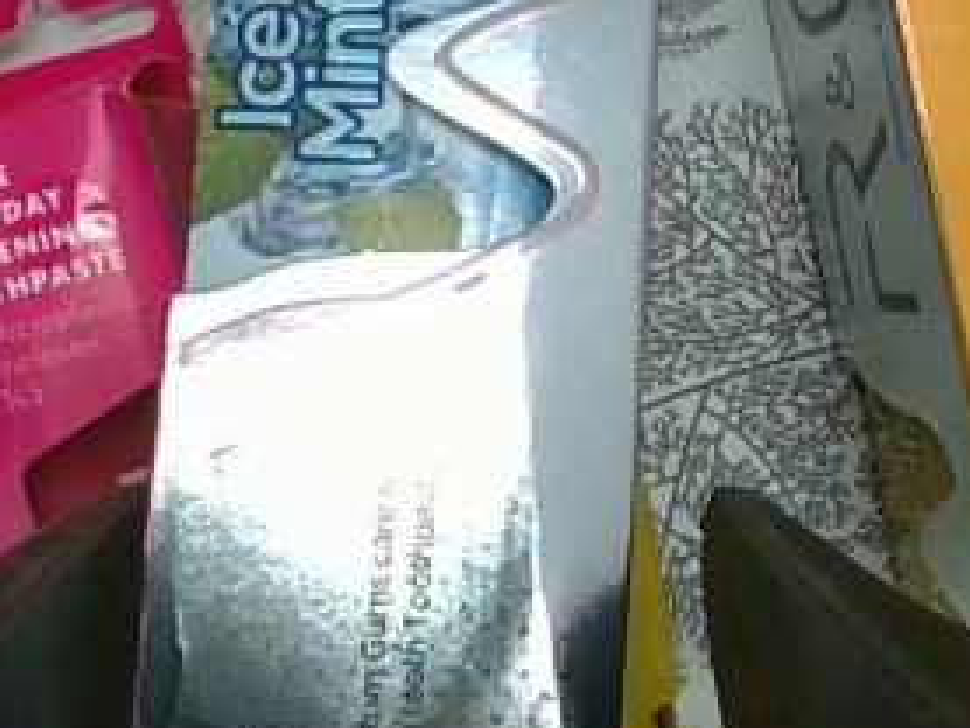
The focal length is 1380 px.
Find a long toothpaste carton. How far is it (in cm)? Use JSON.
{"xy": [383, 666], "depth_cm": 12.4}
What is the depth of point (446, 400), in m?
0.128
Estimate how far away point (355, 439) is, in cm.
12.8
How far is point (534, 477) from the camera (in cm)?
12.7
